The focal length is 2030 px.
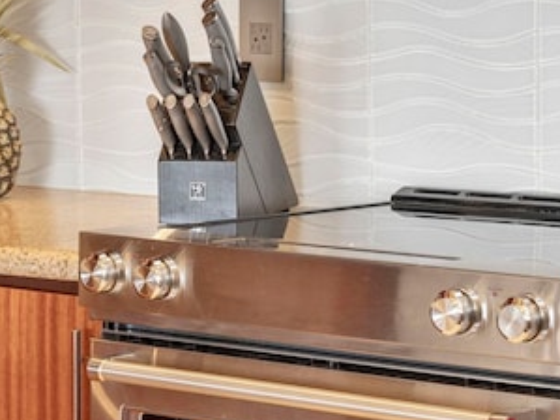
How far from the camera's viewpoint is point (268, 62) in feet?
10.5

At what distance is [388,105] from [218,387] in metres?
0.76

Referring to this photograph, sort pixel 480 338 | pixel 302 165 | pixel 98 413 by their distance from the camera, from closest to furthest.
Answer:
1. pixel 480 338
2. pixel 98 413
3. pixel 302 165

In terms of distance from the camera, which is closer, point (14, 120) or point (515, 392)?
point (515, 392)

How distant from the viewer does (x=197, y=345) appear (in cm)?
255

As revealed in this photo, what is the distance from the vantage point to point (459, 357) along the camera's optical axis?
2.26 metres

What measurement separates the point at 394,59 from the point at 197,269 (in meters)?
0.71

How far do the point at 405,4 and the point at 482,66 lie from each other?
0.17m

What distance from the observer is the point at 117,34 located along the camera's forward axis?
340 centimetres

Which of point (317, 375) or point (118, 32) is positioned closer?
point (317, 375)

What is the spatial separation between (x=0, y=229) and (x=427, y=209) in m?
0.62

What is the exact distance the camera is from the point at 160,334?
2591 mm

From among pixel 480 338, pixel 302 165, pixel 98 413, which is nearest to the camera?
pixel 480 338

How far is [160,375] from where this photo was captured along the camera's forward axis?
252 cm

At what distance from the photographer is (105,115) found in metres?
3.44

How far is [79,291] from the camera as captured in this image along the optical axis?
2618 millimetres

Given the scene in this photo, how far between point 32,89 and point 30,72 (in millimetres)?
29

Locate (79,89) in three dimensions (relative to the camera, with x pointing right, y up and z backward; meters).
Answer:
(-0.34, 0.21, -3.47)

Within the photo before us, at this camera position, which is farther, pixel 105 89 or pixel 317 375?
pixel 105 89

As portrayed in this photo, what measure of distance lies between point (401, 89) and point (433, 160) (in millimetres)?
121

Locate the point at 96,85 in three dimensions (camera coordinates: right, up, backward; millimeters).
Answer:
(-310, 210, -3444)

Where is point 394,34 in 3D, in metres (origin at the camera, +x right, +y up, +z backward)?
(0.17, 0.27, -3.07)

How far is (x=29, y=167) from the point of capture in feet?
11.6
